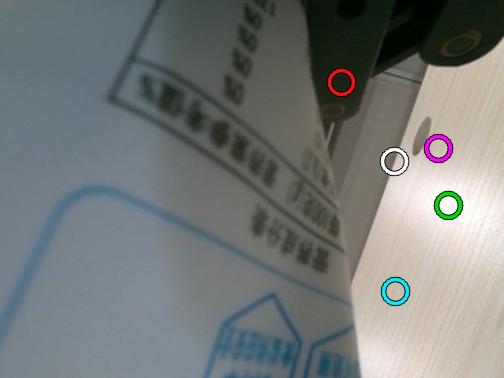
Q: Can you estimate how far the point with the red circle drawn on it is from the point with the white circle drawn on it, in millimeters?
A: ~443 millimetres
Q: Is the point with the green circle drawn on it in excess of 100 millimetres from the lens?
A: yes
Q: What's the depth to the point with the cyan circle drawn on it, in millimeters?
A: ~347 millimetres
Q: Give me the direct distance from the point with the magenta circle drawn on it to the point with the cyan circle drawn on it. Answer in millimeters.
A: ~153 millimetres
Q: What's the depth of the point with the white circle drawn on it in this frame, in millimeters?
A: ~482 millimetres
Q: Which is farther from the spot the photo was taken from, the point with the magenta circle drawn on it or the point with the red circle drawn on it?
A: the point with the magenta circle drawn on it
